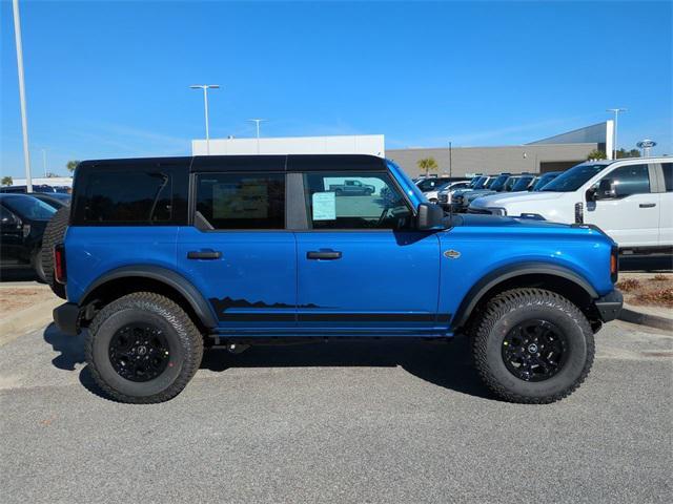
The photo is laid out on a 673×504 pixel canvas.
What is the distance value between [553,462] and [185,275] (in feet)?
9.11

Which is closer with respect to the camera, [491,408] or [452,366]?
[491,408]

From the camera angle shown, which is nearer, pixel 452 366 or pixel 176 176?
pixel 176 176

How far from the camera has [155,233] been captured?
4.14 m

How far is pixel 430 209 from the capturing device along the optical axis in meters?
3.86

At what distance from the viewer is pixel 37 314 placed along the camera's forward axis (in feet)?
21.3

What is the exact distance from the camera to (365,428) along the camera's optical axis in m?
3.70

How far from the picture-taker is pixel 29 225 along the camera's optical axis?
29.0 feet

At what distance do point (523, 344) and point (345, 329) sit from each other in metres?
1.33

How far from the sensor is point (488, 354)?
4.02 metres

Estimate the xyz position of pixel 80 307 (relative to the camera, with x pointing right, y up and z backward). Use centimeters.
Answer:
(-197, -42, -420)

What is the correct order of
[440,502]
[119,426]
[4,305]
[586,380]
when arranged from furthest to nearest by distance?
[4,305], [586,380], [119,426], [440,502]

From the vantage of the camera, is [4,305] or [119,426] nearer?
[119,426]

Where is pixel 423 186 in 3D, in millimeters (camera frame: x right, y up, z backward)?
(4924, 3731, -31062)

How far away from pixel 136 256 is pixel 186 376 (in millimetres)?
987

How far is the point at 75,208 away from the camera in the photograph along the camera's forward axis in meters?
4.23

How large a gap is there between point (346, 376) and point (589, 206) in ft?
18.6

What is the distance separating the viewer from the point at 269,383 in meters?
4.57

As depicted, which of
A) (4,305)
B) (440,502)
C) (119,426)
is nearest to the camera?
(440,502)

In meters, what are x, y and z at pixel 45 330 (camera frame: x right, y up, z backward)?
(-3.34, -0.90, -6.29)

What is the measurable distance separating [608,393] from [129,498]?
348 cm

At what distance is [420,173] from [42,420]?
75.5 meters

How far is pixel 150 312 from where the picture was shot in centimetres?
410
